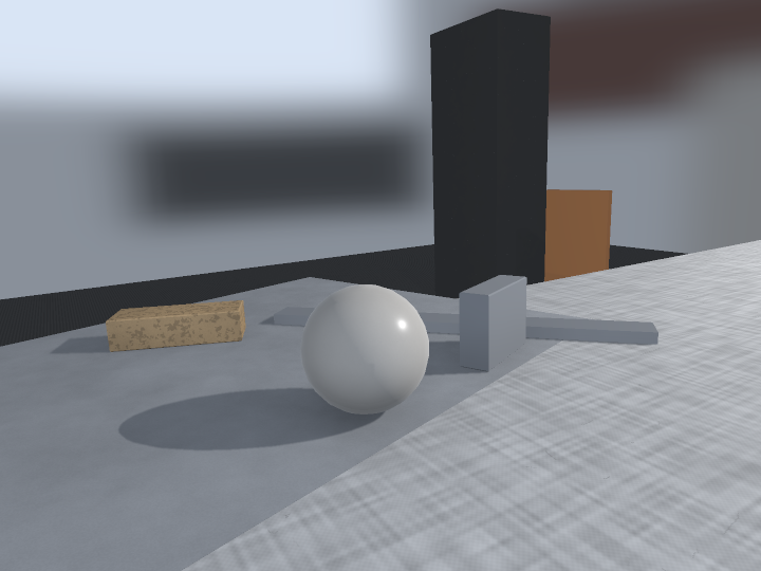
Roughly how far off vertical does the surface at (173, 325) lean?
approx. 0°
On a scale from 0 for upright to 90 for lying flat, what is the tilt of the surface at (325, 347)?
approx. 16°
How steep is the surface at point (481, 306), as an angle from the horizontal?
approx. 90°
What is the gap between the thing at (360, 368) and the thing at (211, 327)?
approx. 129 millimetres
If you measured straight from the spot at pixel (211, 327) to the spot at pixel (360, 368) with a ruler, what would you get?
approx. 199 millimetres
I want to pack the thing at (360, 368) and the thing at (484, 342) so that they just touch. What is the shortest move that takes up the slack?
approx. 47 millimetres
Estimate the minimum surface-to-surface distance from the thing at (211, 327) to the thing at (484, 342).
approx. 172 millimetres
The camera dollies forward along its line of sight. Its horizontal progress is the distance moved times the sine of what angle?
approx. 78°
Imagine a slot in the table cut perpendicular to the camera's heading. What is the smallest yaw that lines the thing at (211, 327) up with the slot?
approx. 9°
